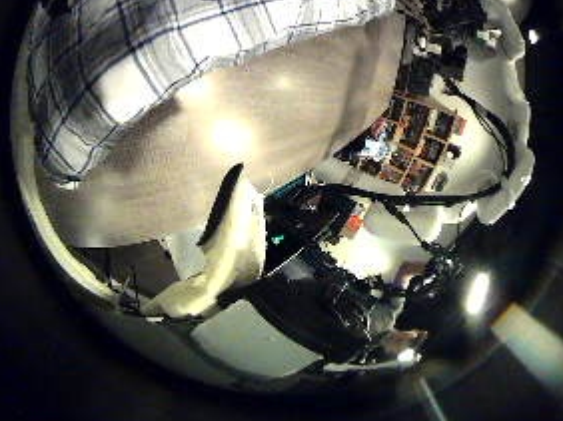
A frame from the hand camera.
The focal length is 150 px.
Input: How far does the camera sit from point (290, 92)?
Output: 15.1 centimetres
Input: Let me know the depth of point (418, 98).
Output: 118.2 centimetres
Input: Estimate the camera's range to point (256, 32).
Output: 4.8 centimetres
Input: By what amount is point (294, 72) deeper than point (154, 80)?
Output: 8.5 centimetres
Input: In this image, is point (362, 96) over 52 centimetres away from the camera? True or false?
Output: False
